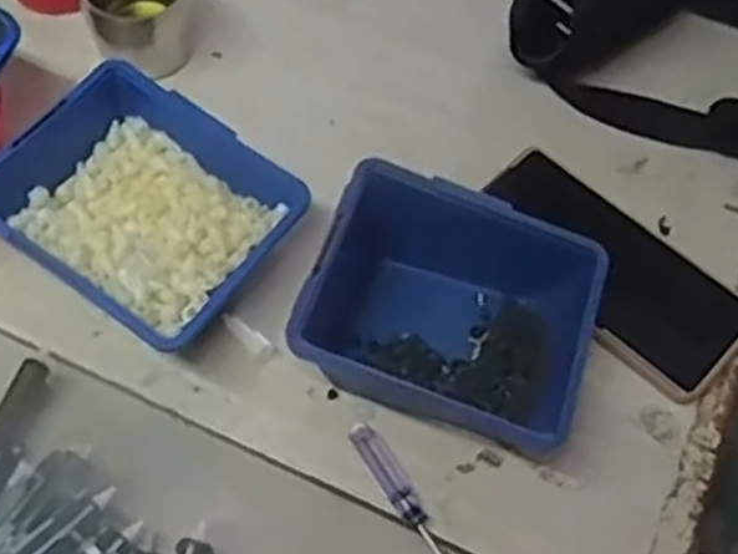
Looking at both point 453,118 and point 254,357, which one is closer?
point 254,357

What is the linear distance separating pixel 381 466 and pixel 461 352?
0.08 metres

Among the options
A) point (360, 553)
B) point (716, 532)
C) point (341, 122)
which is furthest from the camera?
point (716, 532)

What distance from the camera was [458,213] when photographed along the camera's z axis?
0.49 m

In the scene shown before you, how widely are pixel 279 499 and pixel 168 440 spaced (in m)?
0.06

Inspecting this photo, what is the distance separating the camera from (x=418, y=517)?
0.46m

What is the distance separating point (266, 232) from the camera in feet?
1.67

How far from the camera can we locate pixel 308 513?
0.46 m

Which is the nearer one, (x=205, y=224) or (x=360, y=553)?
(x=360, y=553)

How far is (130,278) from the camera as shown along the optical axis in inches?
19.09

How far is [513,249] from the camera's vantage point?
49.8 centimetres

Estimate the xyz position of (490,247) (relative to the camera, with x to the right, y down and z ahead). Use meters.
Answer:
(0.065, -0.016, 0.503)

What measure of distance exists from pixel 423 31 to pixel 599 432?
30.1 cm

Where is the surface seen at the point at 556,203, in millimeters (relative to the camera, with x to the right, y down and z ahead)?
(112, -44, 561)

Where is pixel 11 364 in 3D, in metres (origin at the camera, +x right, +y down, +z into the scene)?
(-0.185, 0.045, 0.493)

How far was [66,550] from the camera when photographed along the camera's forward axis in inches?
15.91

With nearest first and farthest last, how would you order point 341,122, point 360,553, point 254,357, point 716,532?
point 360,553, point 254,357, point 341,122, point 716,532

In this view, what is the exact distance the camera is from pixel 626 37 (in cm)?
60.3

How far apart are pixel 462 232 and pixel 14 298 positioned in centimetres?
24.3

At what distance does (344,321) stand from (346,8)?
0.24m

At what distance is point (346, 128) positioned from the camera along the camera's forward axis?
586 mm

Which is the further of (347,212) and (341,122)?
(341,122)

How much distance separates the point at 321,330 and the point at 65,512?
0.16 metres
